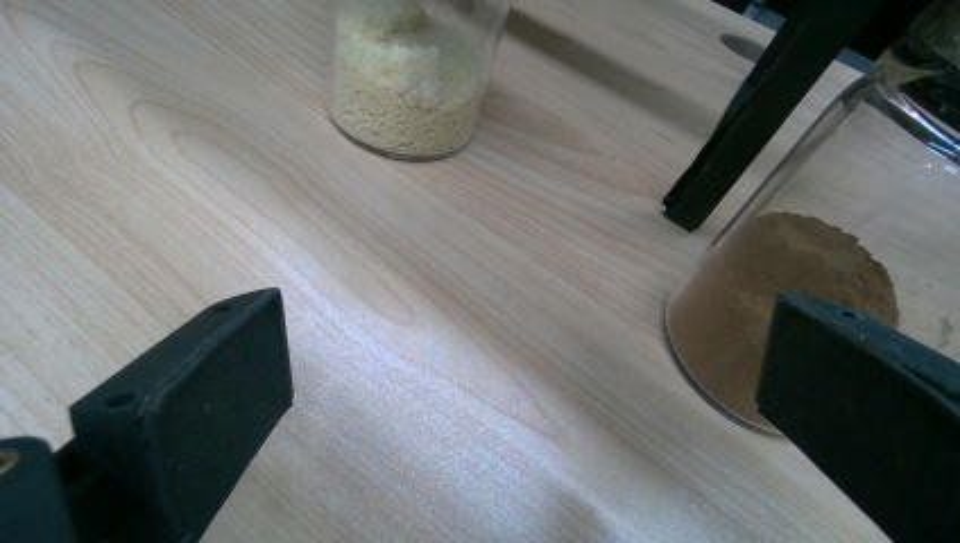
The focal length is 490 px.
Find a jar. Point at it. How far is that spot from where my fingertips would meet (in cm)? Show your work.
Where the fingertips would meet: pixel (517, 309), depth ≈ 11.2 cm
Jar: pixel (415, 50), depth ≈ 15.3 cm
Forward = object depth - fingertip depth = 15.3 - 11.2 = 4.1 cm
Right of the fingertips ≈ -2.9 cm
Down from the fingertips ≈ -7.8 cm
Straight-line distance = √(forward² + right² + down²) = √(4.1² + (-2.9)² + (-7.8)²) = 9.3 cm
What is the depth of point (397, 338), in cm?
13.1
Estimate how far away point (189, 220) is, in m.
0.139
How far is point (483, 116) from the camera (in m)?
0.214
